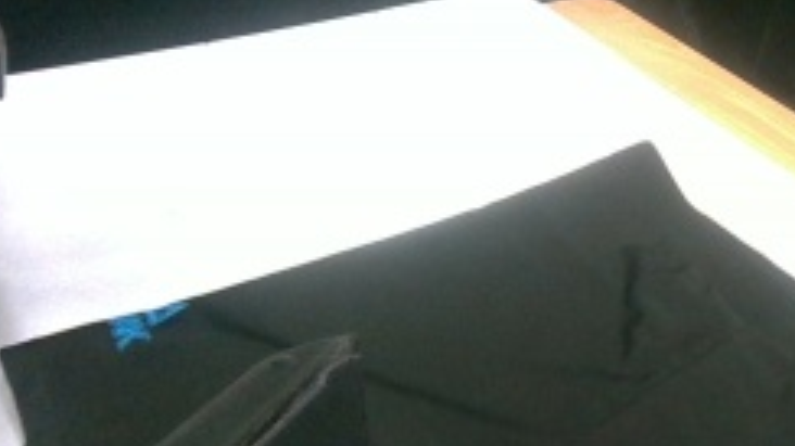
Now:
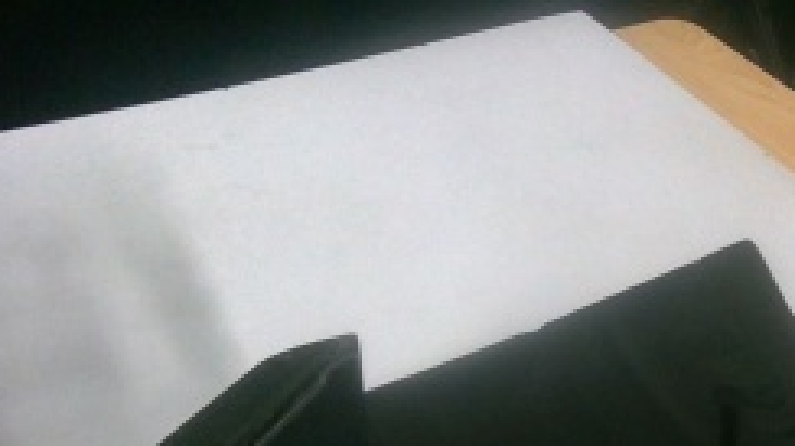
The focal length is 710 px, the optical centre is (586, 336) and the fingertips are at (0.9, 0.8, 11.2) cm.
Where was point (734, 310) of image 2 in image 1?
[637, 192]
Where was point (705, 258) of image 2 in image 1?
[614, 155]
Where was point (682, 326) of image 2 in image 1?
[596, 203]
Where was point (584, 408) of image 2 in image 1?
[520, 257]
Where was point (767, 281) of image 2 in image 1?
[663, 171]
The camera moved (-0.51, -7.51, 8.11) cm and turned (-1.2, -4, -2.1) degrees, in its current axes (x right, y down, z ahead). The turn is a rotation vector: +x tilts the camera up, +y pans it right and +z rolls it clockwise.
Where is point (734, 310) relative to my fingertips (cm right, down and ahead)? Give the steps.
In image 1: (637, 192)
Lens distortion: small
Corrected for the turn = (637, 192) rotated by (1.2, 4, 2.1) degrees = (693, 178)
Parallax in y = 178 - 310 = -132 px
Pixels from centre = 178 - 336 = -158 px
Depth = (focal length * move down - pixels from centre * move ahead) / parallax = (710 * (-7.51) - (-158) * 8.11) / (-132) = (-5332.1 - (-1281.38)) / (-132) = -4050.72 / (-132) = 30.7 cm
Right of the camera = (x - centre x) * depth / focal length = (734 - 586) * 30.7 / 710 = 6.4 cm
Down from the camera = (y - centre y) * depth / focal length = (310 - 336) * 30.7 / 710 = -1.1 cm
Offset = (right, down, depth) - fingertips = (6.4, -1.1, 30.7) - (0.9, 0.8, 11.2) = (5.5, -1.9, 19.5) cm
Would closing now pinch that exact spot? no
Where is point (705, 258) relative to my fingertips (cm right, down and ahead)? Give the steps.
In image 1: (614, 155)
Lens distortion: small
Corrected for the turn = (614, 155) rotated by (1.2, 4, 2.1) degrees = (671, 140)
Parallax in y = 140 - 258 = -118 px
Pixels from centre = 140 - 336 = -196 px
Depth = (focal length * move down - pixels from centre * move ahead) / parallax = (710 * (-7.51) - (-196) * 8.11) / (-118) = (-5332.1 - (-1589.56)) / (-118) = -3742.54 / (-118) = 31.7 cm
Right of the camera = (x - centre x) * depth / focal length = (705 - 586) * 31.7 / 710 = 5.3 cm
Down from the camera = (y - centre y) * depth / focal length = (258 - 336) * 31.7 / 710 = -3.5 cm
Offset = (right, down, depth) - fingertips = (5.3, -3.5, 31.7) - (0.9, 0.8, 11.2) = (4.4, -4.3, 20.5) cm
Would closing now pinch that exact spot? no
